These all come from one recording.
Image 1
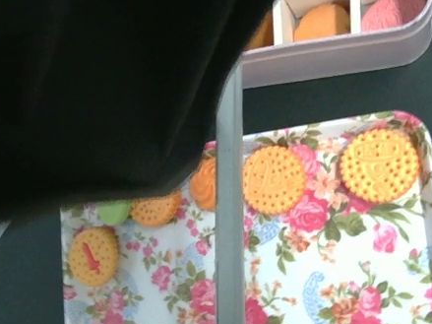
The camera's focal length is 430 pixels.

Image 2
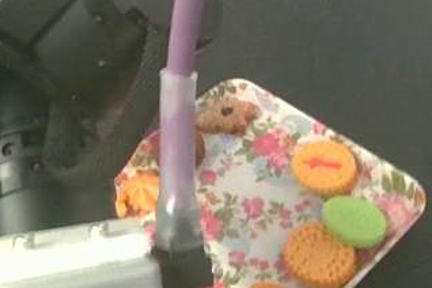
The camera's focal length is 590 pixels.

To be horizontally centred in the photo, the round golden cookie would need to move left.
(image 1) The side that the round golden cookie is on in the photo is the right.
